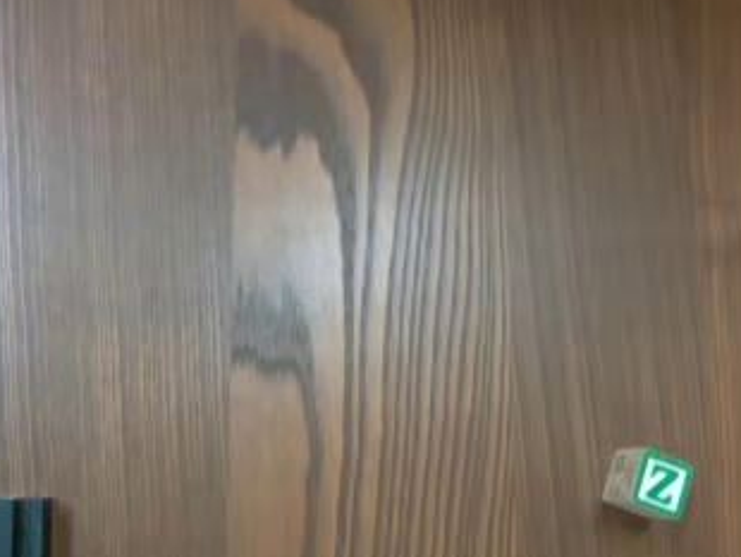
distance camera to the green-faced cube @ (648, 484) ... 39.8 centimeters.
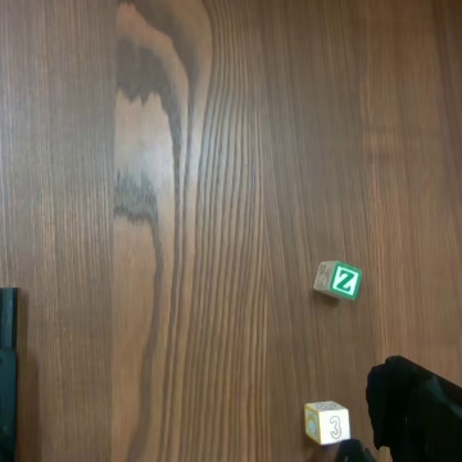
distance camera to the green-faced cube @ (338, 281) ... 39.7 centimeters.
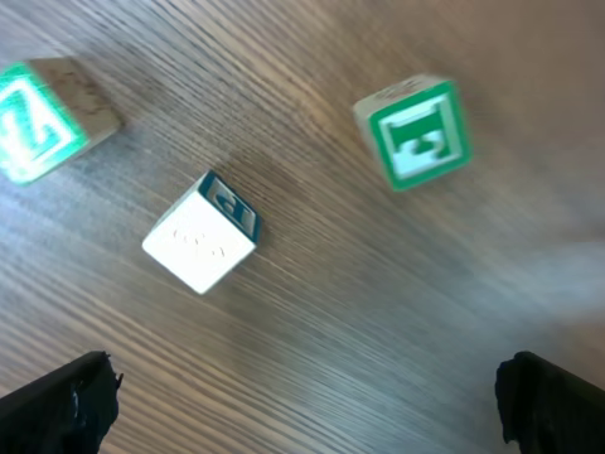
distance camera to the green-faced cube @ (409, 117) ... 13.4 centimeters.
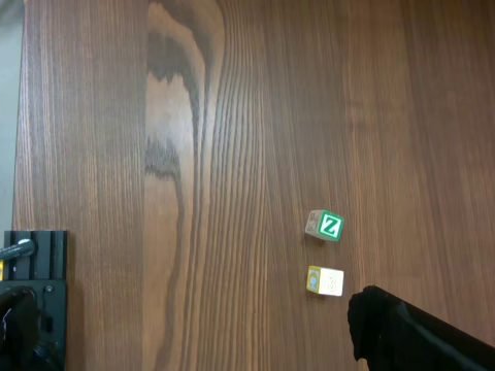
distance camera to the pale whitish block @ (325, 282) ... 39.2 centimeters.
